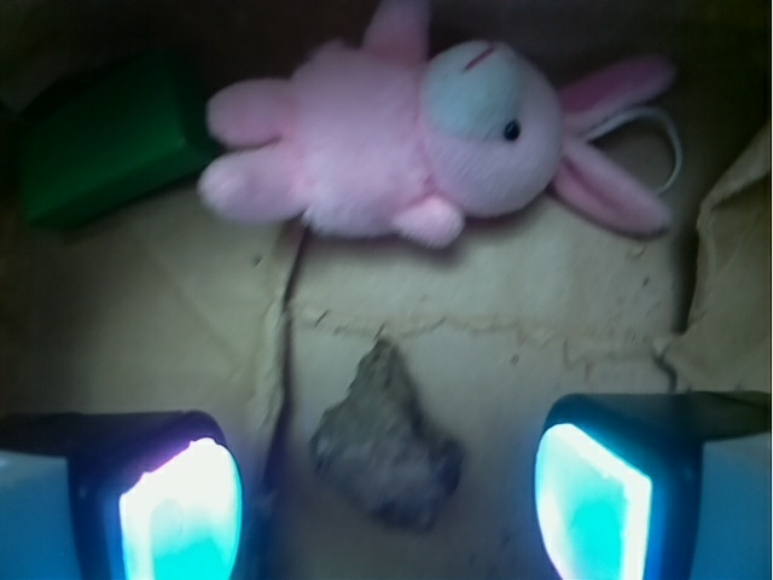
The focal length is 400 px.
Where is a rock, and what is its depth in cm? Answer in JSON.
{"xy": [379, 453], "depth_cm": 8.0}
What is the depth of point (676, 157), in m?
0.10
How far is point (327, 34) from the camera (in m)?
0.11
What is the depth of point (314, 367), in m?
0.11
